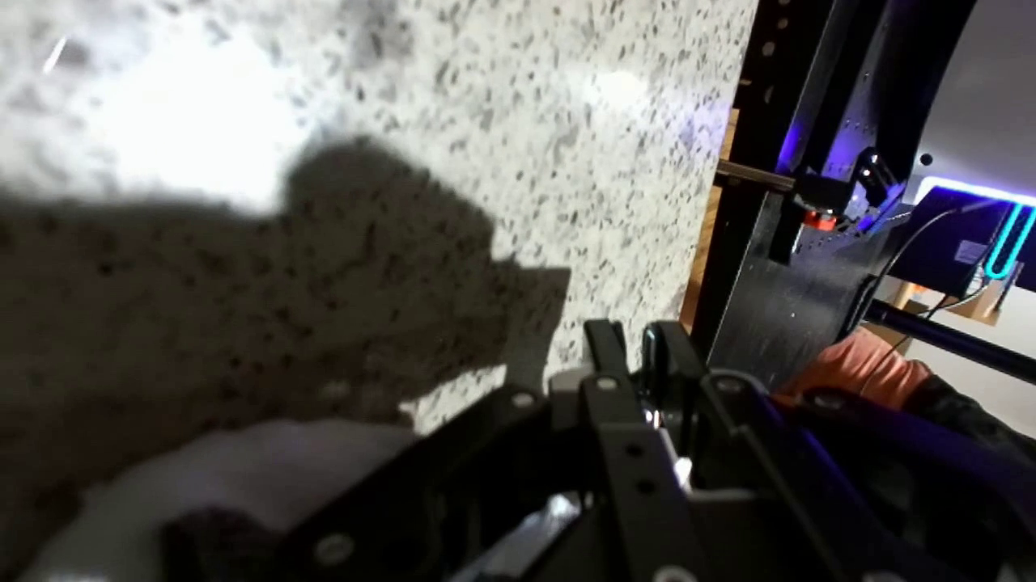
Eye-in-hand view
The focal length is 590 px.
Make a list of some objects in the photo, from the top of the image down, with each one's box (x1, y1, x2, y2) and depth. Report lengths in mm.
1. orange cloth: [781, 327, 932, 410]; 1298 mm
2. white cloth: [19, 420, 578, 582]; 111 mm

